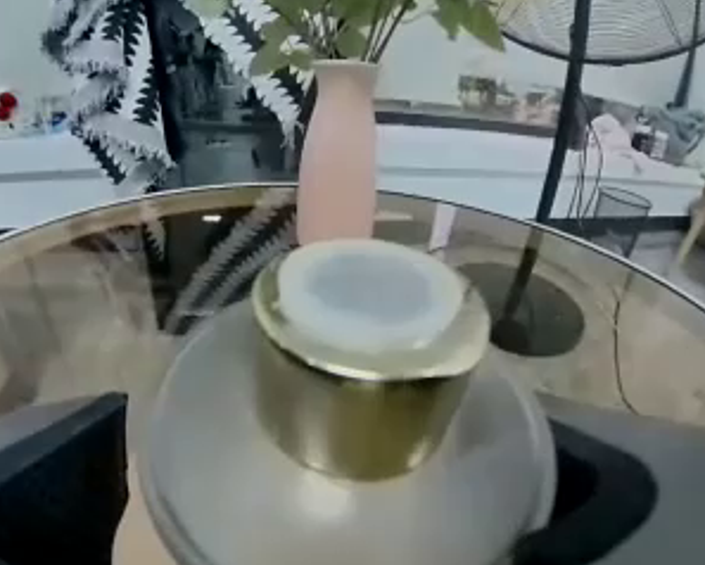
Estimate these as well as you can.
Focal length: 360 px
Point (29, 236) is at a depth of 0.21 meters.
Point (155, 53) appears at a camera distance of 0.42 meters.
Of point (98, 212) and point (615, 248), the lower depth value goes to point (98, 212).
